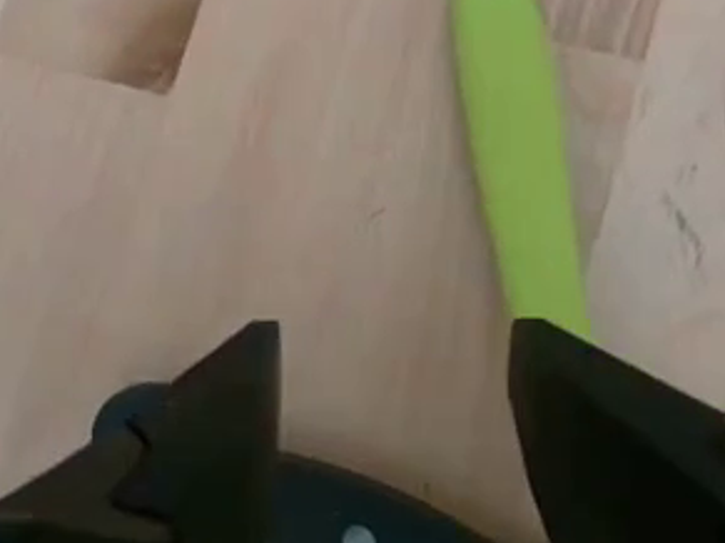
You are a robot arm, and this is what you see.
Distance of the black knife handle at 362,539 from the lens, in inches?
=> 5.5 inches
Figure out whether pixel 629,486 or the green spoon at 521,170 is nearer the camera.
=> pixel 629,486
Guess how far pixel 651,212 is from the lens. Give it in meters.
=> 0.157 meters
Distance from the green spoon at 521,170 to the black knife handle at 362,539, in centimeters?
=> 7.0 centimeters
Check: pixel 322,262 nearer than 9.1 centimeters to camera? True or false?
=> false
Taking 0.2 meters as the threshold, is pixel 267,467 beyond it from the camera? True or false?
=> false
